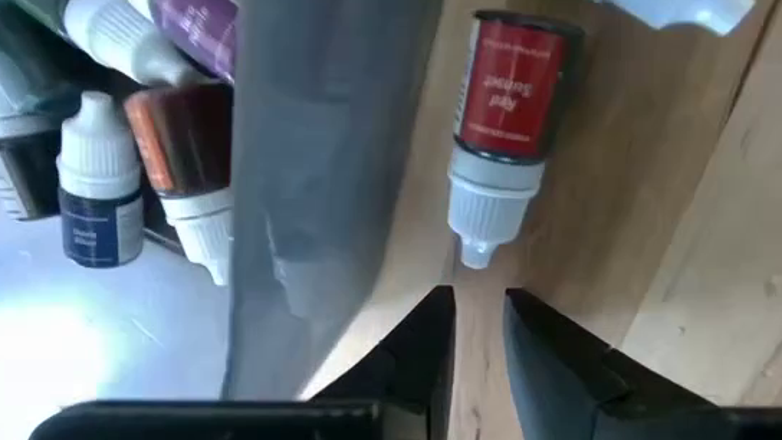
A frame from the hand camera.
Operator: From the camera's view, which of right or left makes the statement 'the red-labelled vial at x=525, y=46 lies to the ___ of the small bottle at x=98, y=160' untrue?
Robot: left
Operator: If you numbered the small bottle at x=98, y=160 and the red-labelled vial from left to right, which would get number 1: the small bottle at x=98, y=160 or the red-labelled vial?
Robot: the small bottle
Operator: If something moved straight from the lens to each object at the same pace, which trip, to the small bottle at x=98, y=160 or the red-labelled vial, would be slower?
Robot: the small bottle
Operator: Measuring in pixels up from the bottom edge of the photo, is the red-labelled vial at a lesser height than the small bottle at x=98, y=160?
Robot: no
